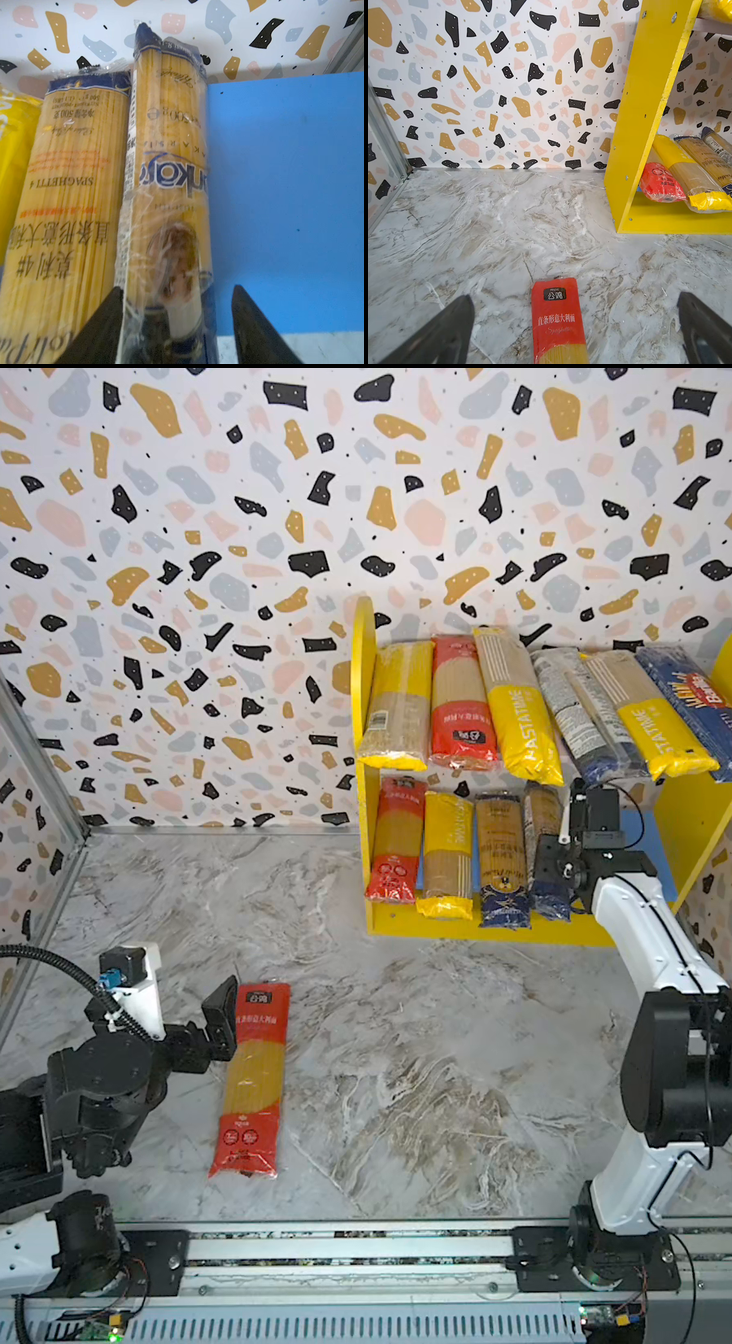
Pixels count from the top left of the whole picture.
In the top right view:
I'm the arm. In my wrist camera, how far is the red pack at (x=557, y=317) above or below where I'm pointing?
Down 23.3cm.
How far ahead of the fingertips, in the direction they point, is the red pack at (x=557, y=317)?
15.2cm.
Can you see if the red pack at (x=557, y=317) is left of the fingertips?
Yes.
